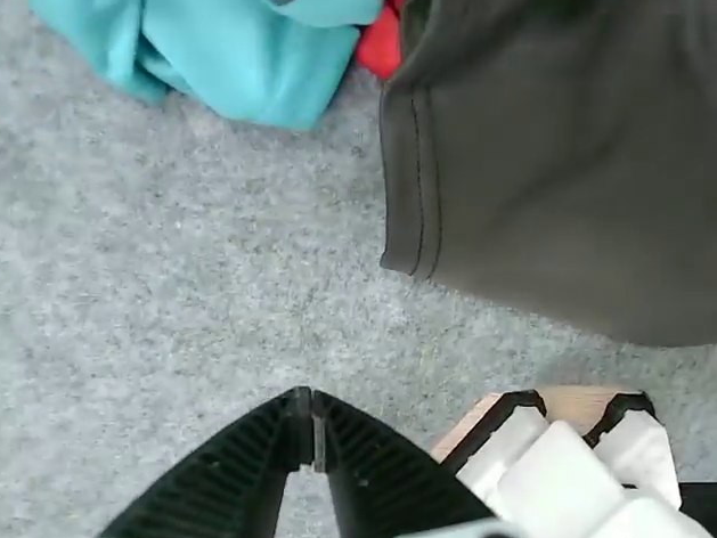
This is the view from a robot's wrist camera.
(1) depth check: the point at (583, 113) vs the point at (311, 376), which is farther
(a) the point at (583, 113)
(b) the point at (311, 376)
Solution: (b) the point at (311, 376)
(2) Does the camera see the point at (375, 106) at a greater distance than the point at (530, 340)?
(a) Yes
(b) No
Solution: (b) No
(3) Is the point at (507, 119) farther from the camera than the point at (291, 400), or is it the other way around?
(a) the point at (507, 119)
(b) the point at (291, 400)
Solution: (a) the point at (507, 119)
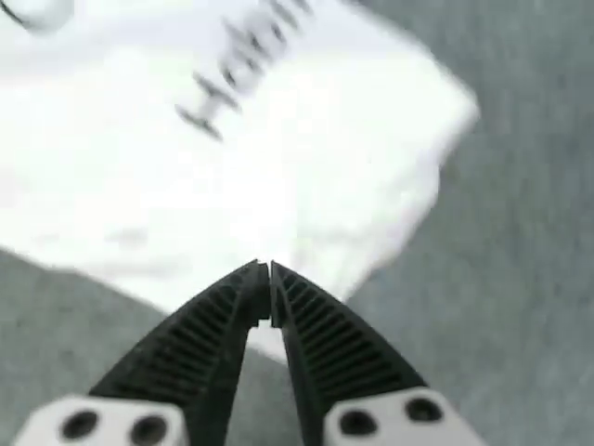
(4) depth check: the point at (454, 118) vs the point at (152, 410), which is farther
(a) the point at (152, 410)
(b) the point at (454, 118)
Solution: (b) the point at (454, 118)
(5) Is the point at (374, 292) farther from the camera than the point at (346, 98), or is it the other way around?
(a) the point at (374, 292)
(b) the point at (346, 98)
Solution: (a) the point at (374, 292)
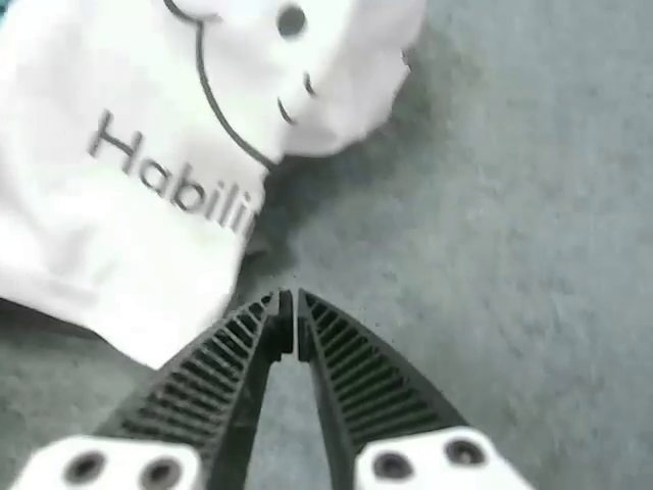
(6) depth check: the point at (640, 271) vs the point at (129, 290), which is farther
(a) the point at (129, 290)
(b) the point at (640, 271)
Solution: (b) the point at (640, 271)
(7) Is the point at (323, 283) farther from the camera than the point at (184, 335), or is it the other way around?
(a) the point at (323, 283)
(b) the point at (184, 335)
Solution: (a) the point at (323, 283)
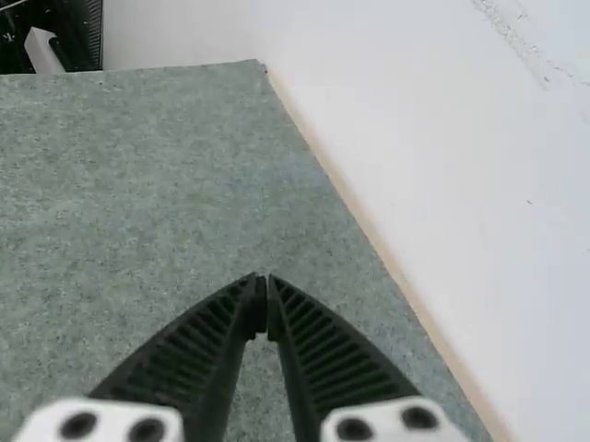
(8) depth check: the point at (565, 101) vs the point at (395, 141), which is farther
(a) the point at (565, 101)
(b) the point at (395, 141)
Solution: (b) the point at (395, 141)
(9) Is the point at (357, 206) farther from the camera than the point at (69, 416), or is it the other way around?
(a) the point at (69, 416)
(b) the point at (357, 206)
Solution: (b) the point at (357, 206)
